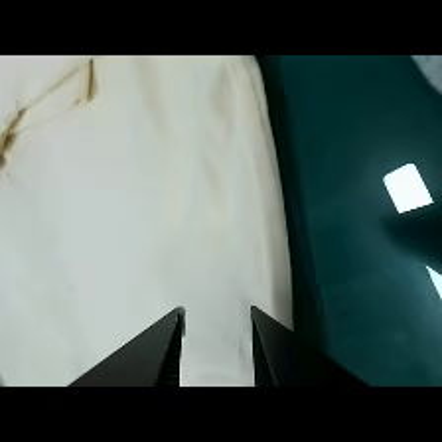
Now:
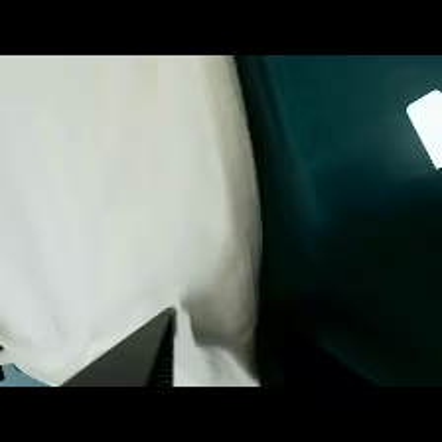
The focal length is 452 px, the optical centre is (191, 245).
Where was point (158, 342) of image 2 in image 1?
on the gripper
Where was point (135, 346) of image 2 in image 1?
on the gripper
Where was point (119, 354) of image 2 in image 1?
on the gripper
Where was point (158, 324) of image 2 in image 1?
on the gripper
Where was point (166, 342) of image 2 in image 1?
on the gripper
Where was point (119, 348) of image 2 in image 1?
on the gripper
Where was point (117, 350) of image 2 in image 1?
on the gripper
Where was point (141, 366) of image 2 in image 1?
on the gripper
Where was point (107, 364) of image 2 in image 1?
on the gripper
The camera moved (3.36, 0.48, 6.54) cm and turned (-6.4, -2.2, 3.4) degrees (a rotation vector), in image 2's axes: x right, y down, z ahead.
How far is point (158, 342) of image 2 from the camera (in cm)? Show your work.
Same point in image 1: it moves with the camera, so can't triangulate
Estimated depth ≈ 13.6 cm
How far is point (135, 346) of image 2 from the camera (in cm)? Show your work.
Same point in image 1: it moves with the camera, so can't triangulate
Estimated depth ≈ 13.2 cm
